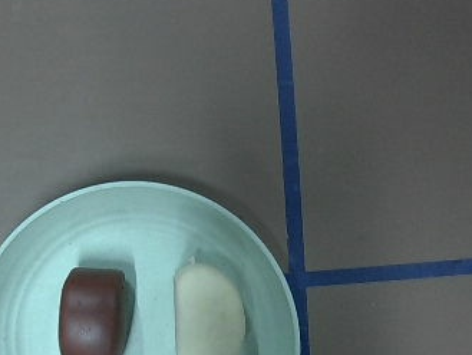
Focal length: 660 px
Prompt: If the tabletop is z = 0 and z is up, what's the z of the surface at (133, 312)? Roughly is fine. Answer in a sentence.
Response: Its height is 0 millimeters.

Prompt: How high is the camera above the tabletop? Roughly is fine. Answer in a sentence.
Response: The camera is at 420 millimeters.

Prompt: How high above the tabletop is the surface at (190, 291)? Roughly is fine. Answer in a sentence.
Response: It's 25 millimeters up.

